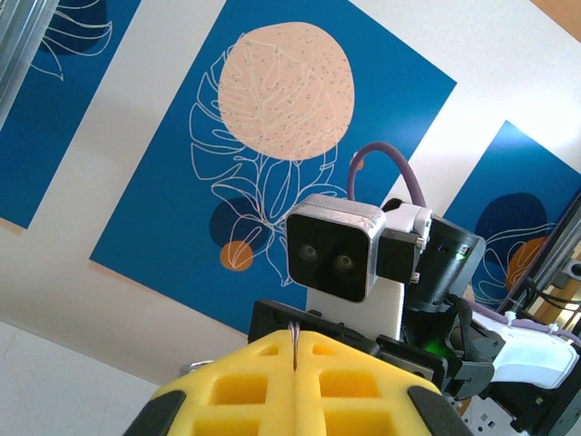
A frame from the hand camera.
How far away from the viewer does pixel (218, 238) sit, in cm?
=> 65.6 cm.
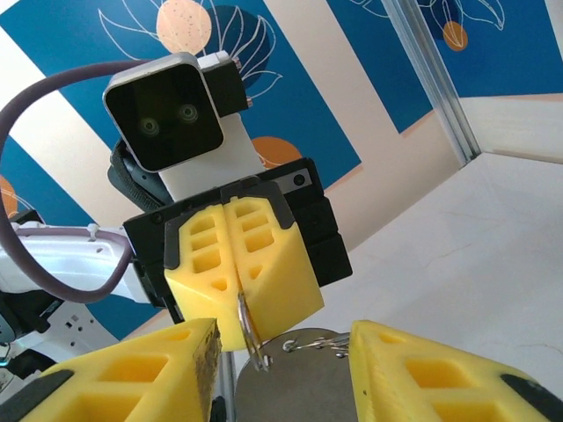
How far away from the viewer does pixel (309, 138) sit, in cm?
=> 74.9 cm.
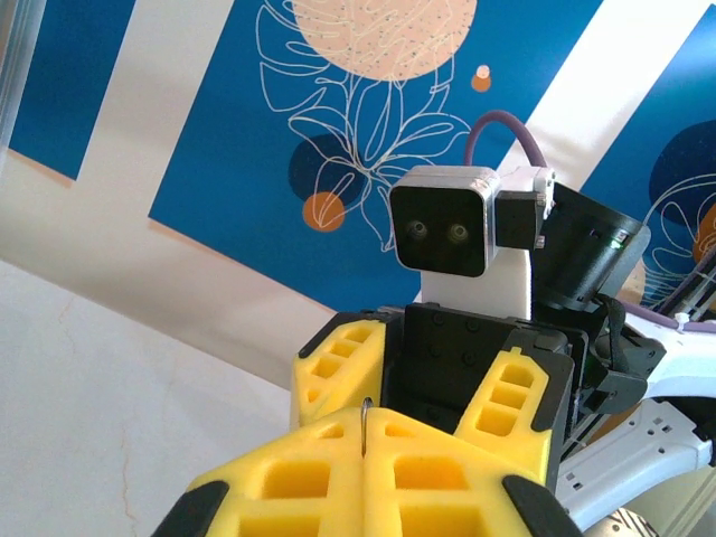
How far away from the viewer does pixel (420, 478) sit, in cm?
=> 7.3 cm.
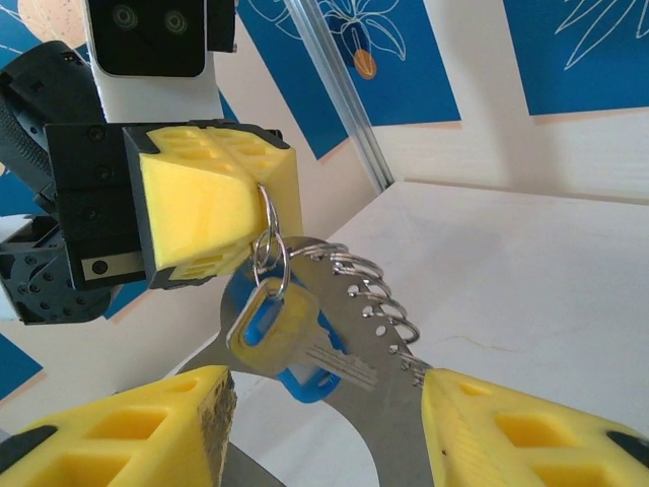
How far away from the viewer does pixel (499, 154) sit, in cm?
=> 66.7 cm.
